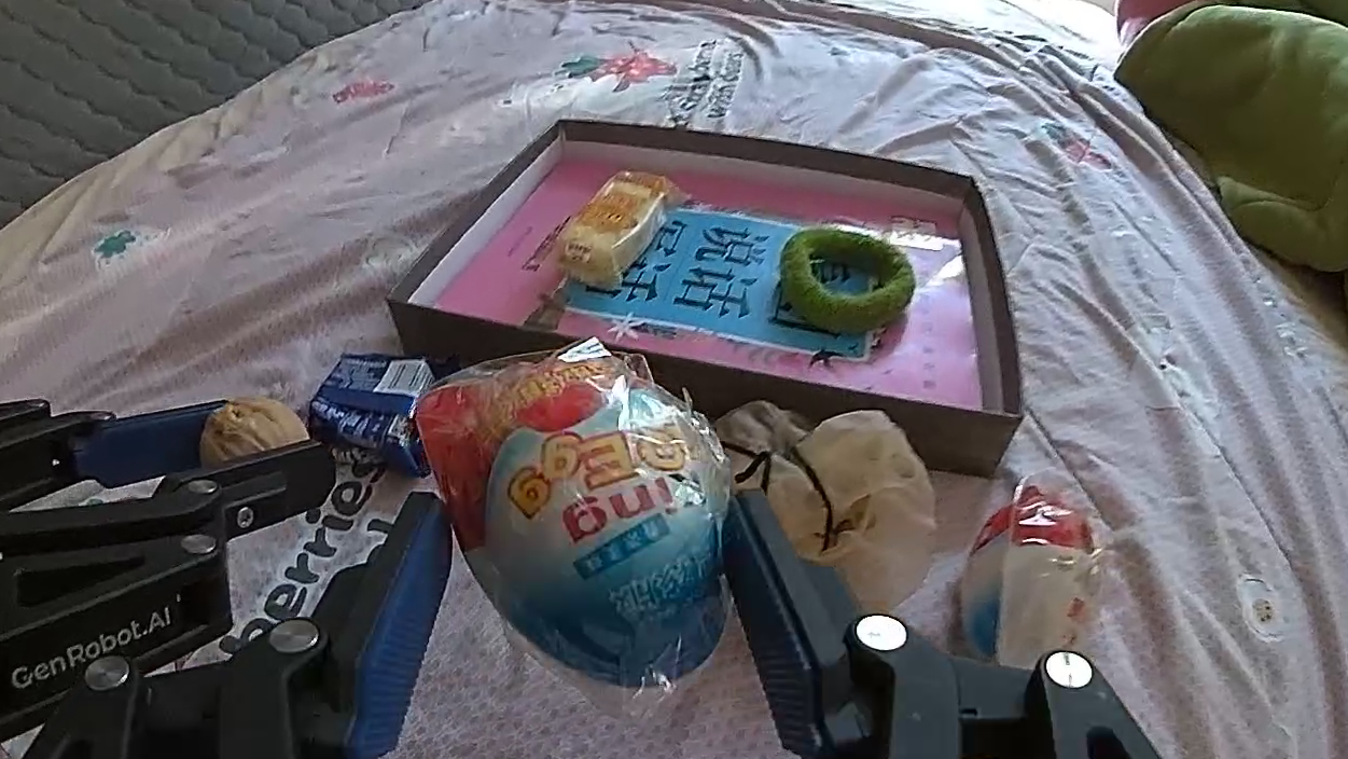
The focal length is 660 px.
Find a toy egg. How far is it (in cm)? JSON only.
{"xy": [598, 557], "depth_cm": 10.0}
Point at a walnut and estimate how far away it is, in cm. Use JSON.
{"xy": [251, 426], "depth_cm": 15.9}
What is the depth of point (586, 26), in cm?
72.6
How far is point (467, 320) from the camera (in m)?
0.299
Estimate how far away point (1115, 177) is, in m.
0.422
